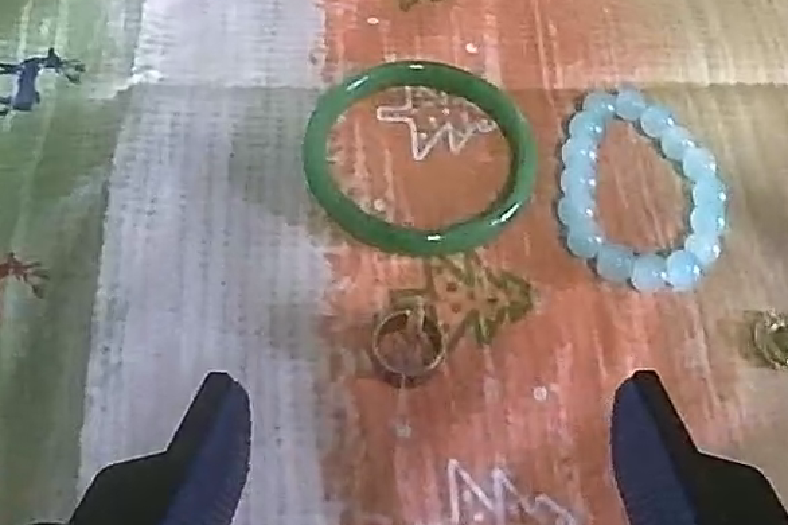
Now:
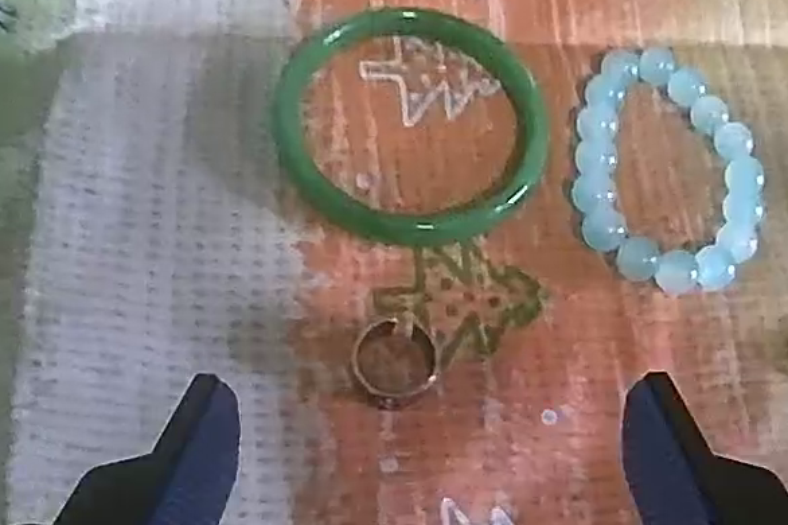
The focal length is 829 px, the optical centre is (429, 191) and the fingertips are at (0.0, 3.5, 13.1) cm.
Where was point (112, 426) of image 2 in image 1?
[169, 400]
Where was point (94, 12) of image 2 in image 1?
[150, 68]
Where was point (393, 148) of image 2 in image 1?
[405, 176]
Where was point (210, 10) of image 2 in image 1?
[249, 65]
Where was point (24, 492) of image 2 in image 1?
[96, 454]
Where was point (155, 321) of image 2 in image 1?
[207, 316]
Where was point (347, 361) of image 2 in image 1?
[368, 347]
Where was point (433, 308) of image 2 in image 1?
[440, 305]
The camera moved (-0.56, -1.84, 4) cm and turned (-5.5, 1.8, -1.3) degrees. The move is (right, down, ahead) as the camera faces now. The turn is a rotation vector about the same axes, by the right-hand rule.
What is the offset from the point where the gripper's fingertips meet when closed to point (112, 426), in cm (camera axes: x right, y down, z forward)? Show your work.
Same point in image 1: (169, 400)
Lens distortion: significant, but it mostly cancels in the depth
Corrected for the turn = (169, 400) rotated by (5.5, -1.8, 1.3) degrees = (142, 313)
Parallax in y = 313 - 426 = -113 px
Pixels from centre = 313 - 191 = 122 px
Depth = (focal length × move down - pixels from centre × move ahead) / parallax = (829 × (-1.84) - 122 × 4) / (-113) = (-1525.36 - 488) / (-113) = -2013.36 / (-113) = 17.8 cm
Right of the camera ≈ -7.5 cm
Down from the camera ≈ 5.5 cm
From the fingertips = (right, down, depth) - fingertips = (-7.5, 5.5, 17.8) - (0.0, 3.5, 13.1) = (-7.5, 2.0, 4.7) cm
Is that point where the fingertips would close? no
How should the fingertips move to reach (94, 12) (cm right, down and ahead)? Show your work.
Same point in image 1: (150, 68)
Lens distortion: too large to triangulate
Estimated depth ≈ 22.2 cm
Right of the camera ≈ -9.7 cm
Down from the camera ≈ -5.2 cm
From the fingertips = (right, down, depth) - fingertips = (-9.7, -5.2, 22.2) - (0.0, 3.5, 13.1) = (-9.7, -8.7, 9.1) cm
Is that point where the fingertips would close? no
